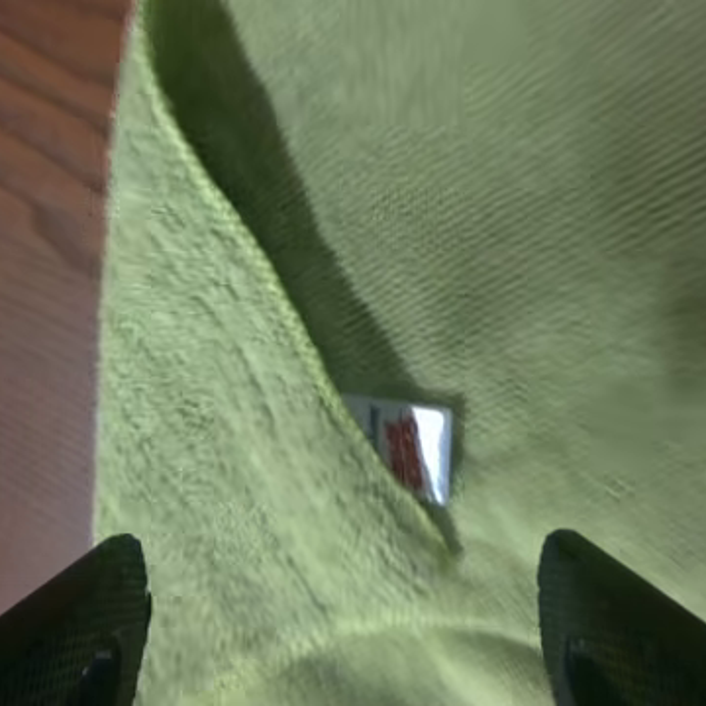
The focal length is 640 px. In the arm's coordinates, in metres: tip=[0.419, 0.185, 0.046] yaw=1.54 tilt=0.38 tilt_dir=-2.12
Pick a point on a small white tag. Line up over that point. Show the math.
Small white tag: at (406, 428)
Going straight down, the gripper lands at: (414, 449)
Gap right in the picture: about -0.001 m
Gap up in the picture: about 0.005 m
Picture right, in the arm's axes = (cos(yaw), sin(yaw)) = (cos(1.54), sin(1.54)) = (0.031, 1.000)
Picture up, in the arm's axes = (-sin(yaw), cos(yaw)) = (-1.000, 0.031)
Move = gap right * picture right + gap up * picture up = -0.001 * (0.031, 1.000) + 0.005 * (-1.000, 0.031) = (-0.005, -0.001) m
Target = tip + move = (0.419, 0.185) + (-0.005, -0.001) = (0.414, 0.184) m
Length of the move = sqrt((-0.005)^2 + (-0.001)^2) = 0.005 m
Already lined up (within 0.02 m)? 0.005 < 0.02, so yes
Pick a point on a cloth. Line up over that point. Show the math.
Cloth: at (571, 216)
Going straight down, the gripper lands at: (414, 449)
Gap right in the picture: about 0.029 m
Gap up in the picture: about 0.053 m
Picture right, in the arm's axes = (cos(yaw), sin(yaw)) = (cos(1.54), sin(1.54)) = (0.031, 1.000)
Picture up, in the arm's axes = (-sin(yaw), cos(yaw)) = (-1.000, 0.031)
Move = gap right * picture right + gap up * picture up = 0.029 * (0.031, 1.000) + 0.053 * (-1.000, 0.031) = (-0.052, 0.031) m
Target = tip + move = (0.419, 0.185) + (-0.052, 0.031) = (0.367, 0.216) m
Length of the move = sqrt((-0.052)^2 + 0.031^2) = 0.061 m
Already lined up (within 0.02 m)? 0.061 >= 0.02, so no
